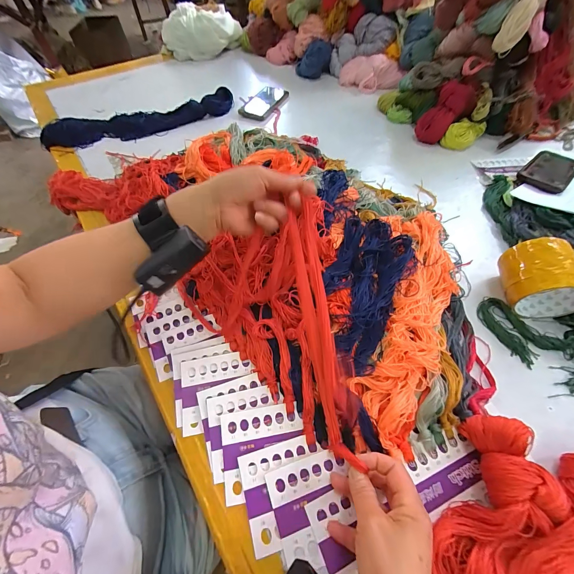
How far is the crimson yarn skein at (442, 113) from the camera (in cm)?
62.5
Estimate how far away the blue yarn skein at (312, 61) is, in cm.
80.1
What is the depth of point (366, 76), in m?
0.738
